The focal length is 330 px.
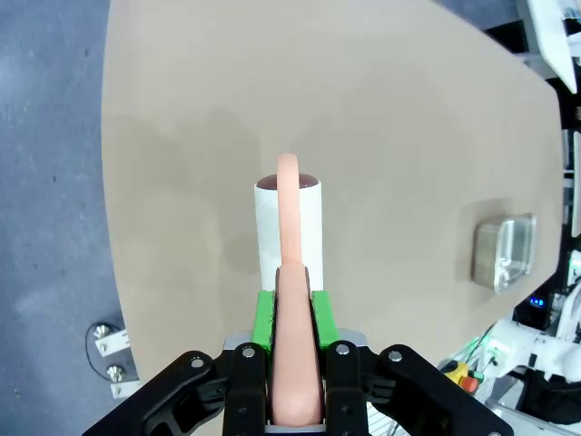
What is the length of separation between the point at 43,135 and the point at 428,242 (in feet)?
3.542

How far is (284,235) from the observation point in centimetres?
16.7

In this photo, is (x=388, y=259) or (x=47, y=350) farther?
(x=47, y=350)

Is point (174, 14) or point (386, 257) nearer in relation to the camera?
point (174, 14)

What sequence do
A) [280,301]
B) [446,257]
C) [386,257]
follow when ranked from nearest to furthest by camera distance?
[280,301], [386,257], [446,257]

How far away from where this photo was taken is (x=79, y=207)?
903 mm

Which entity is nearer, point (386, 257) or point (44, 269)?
point (386, 257)

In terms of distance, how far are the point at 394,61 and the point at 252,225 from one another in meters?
0.271

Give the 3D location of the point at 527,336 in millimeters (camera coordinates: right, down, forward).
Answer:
(733, 348, 787)

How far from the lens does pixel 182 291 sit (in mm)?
277

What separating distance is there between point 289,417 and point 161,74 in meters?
0.261

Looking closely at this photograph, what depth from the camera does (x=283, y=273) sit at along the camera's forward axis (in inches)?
6.17

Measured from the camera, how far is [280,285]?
0.492 ft

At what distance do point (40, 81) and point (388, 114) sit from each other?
1.050 m

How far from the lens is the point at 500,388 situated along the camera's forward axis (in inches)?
108.67

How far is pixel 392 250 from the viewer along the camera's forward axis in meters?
0.397

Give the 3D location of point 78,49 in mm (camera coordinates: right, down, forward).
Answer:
(-691, -568, 816)

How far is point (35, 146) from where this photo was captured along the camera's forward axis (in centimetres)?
79.8

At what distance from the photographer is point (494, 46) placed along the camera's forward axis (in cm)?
50.6

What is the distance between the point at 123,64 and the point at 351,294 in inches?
13.07

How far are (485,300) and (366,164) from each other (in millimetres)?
410

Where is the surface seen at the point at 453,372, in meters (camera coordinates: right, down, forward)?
(0.427, 0.390, 0.728)

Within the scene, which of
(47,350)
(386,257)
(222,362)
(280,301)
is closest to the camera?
(222,362)
